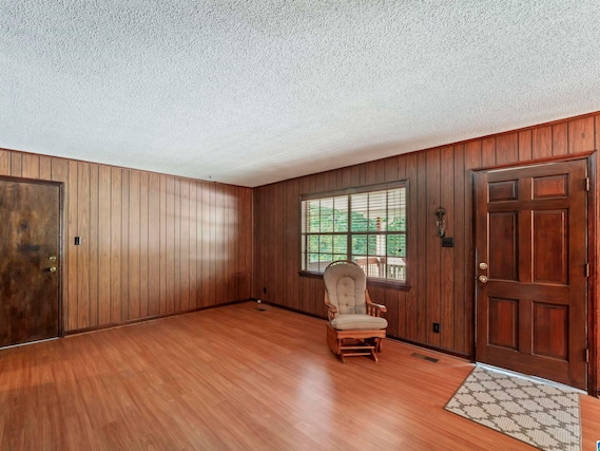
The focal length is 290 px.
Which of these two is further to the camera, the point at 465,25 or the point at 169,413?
the point at 169,413

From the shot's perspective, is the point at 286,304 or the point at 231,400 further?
the point at 286,304

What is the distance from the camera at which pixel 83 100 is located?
2.25 m

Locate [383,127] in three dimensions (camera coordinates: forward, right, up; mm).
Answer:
(2974, 843, 1004)

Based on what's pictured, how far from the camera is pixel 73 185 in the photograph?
3.94 meters

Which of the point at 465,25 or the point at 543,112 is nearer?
the point at 465,25

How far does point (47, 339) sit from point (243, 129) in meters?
3.88

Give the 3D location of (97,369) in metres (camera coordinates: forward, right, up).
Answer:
(2.92, -2.15, -1.52)

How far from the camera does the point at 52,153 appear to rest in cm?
366

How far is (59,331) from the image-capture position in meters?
3.79

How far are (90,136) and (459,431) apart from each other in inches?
172

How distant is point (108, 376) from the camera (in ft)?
9.10

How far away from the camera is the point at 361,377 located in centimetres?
290

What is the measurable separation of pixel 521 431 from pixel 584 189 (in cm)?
217

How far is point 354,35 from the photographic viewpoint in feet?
5.24

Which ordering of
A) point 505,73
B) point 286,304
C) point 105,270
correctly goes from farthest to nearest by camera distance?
point 286,304 > point 105,270 > point 505,73

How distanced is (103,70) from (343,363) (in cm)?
340

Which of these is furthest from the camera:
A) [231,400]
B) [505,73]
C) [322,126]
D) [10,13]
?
[322,126]

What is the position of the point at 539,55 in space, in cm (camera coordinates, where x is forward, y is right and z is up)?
(181, 145, 103)

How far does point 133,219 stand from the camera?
452cm

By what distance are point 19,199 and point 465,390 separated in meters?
5.53

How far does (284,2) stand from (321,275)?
4.13m

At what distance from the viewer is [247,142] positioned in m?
3.36
